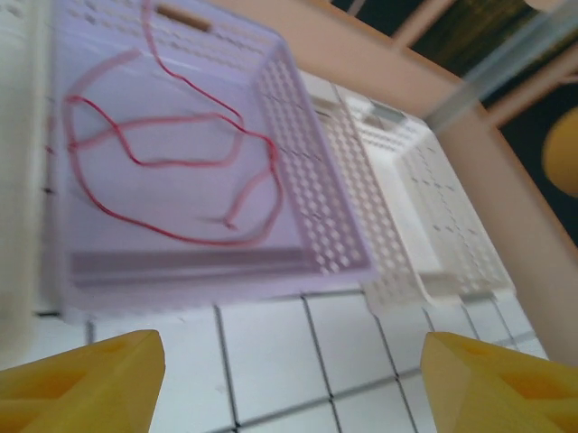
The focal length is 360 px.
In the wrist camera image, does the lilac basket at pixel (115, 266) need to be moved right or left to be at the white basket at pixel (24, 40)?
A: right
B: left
B: left
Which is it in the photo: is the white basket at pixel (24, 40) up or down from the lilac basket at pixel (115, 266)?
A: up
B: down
A: up
